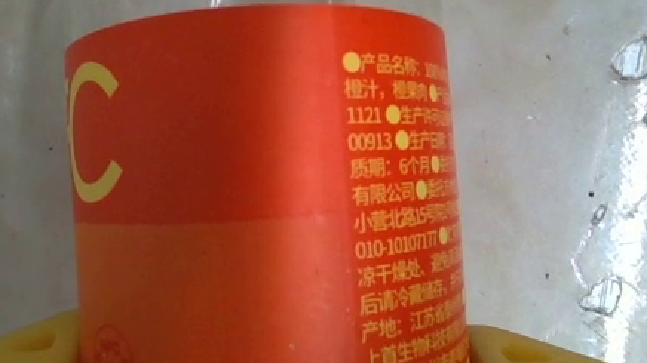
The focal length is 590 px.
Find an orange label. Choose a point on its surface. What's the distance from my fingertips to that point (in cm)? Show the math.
Where the fingertips would meet: pixel (284, 352), depth ≈ 9.4 cm
Orange label: pixel (275, 334), depth ≈ 6.5 cm
Ahead = object depth - fingertip depth = 6.5 - 9.4 = -2.9 cm
Right of the fingertips ≈ -0.1 cm
Down from the fingertips ≈ -1.3 cm
Straight-line distance = sqrt(ahead^2 + right^2 + down^2) = sqrt((-2.9)^2 + (-0.1)^2 + (-1.3)^2) = 3.2 cm
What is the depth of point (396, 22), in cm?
7.4
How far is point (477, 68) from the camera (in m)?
0.12
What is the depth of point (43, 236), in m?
0.12
